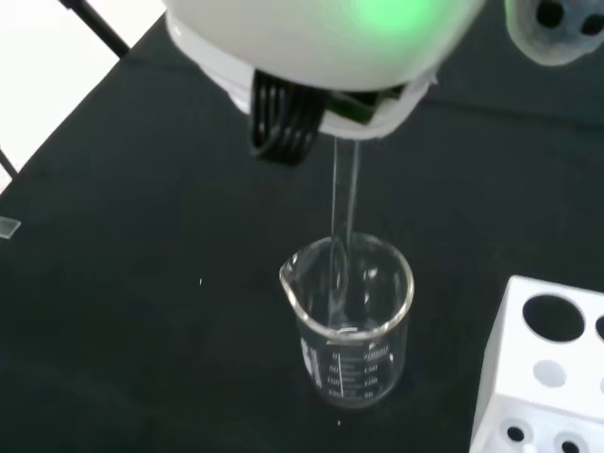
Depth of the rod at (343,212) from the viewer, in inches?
About 18.5in.
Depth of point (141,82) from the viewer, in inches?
About 24.2in.
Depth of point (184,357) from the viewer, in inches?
About 15.8in.
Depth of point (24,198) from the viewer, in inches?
About 20.4in.
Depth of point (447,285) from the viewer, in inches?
About 16.5in.
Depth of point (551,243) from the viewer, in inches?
About 17.1in.
